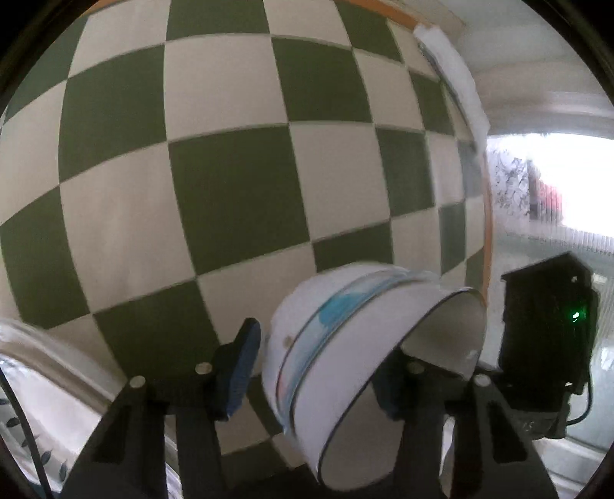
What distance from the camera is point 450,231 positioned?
244 mm

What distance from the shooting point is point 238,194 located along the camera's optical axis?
133 millimetres

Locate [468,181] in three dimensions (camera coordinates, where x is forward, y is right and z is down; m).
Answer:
(0.253, 0.217, -0.106)

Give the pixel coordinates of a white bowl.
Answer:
(345, 346)

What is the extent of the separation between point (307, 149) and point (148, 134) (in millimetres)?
105

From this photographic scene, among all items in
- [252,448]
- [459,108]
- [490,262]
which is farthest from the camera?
[490,262]

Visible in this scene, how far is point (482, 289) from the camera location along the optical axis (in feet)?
1.10

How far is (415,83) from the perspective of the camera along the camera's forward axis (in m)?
0.18

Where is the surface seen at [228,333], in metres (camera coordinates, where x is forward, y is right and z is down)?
(0.146, -0.054, 0.050)

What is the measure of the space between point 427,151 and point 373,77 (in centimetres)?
9.4

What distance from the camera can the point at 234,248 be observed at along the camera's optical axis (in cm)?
13.9

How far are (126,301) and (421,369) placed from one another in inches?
6.26

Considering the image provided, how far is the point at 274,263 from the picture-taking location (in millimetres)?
153

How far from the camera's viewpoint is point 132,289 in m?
0.11

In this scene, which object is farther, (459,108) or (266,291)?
(459,108)

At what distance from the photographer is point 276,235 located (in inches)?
5.88

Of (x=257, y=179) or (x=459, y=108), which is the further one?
(x=459, y=108)

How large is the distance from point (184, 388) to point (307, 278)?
11.4 cm
